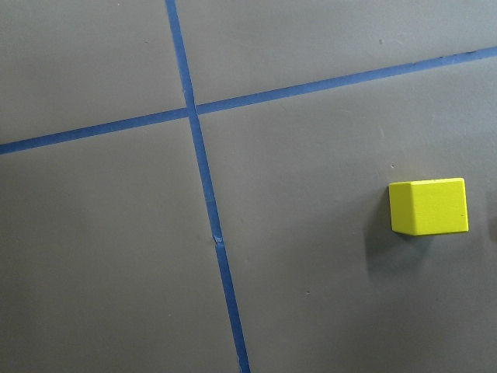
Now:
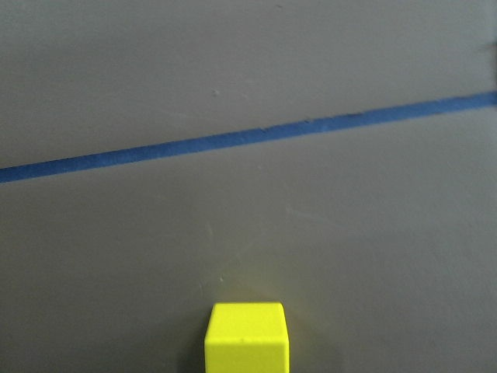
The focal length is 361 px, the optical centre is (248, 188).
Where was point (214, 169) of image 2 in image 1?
[383, 91]
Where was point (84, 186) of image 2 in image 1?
[295, 106]
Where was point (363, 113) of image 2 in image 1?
[476, 51]
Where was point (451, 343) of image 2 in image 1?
out of view
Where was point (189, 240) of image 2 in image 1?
[368, 140]
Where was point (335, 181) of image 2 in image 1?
[463, 95]
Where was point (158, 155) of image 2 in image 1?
[345, 83]
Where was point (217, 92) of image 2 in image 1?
[381, 41]
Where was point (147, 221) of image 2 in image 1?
[339, 128]
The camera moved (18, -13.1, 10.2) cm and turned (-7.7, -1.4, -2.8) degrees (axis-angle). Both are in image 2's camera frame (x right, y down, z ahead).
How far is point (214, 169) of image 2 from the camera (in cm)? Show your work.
Same point in image 1: (383, 91)
Lens distortion: small
Without the rotation = (383, 91) rotated by (7.7, 1.4, 2.8) degrees = (406, 43)
Disparity in x = 406 − 214 = 192 px
Pixels from centre = 406 − 248 = 158 px
Depth = (focal length × move right − pixels from centre × move ahead) / disparity = (361 × 18 − 158 × 10.2) / 192 = (6498 − 1611.6) / 192 = 4886.4 / 192 = 25.4 cm
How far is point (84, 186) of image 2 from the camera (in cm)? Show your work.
Same point in image 1: (295, 106)
Lens distortion: small
Without the rotation = (295, 106) rotated by (7.7, 1.4, 2.8) degrees = (311, 55)
Disparity in x = 311 − 84 = 227 px
Pixels from centre = 311 − 248 = 63 px
Depth = (focal length × move right − pixels from centre × move ahead) / disparity = (361 × 18 − 63 × 10.2) / 227 = (6498 − 642.6) / 227 = 5855.4 / 227 = 25.8 cm
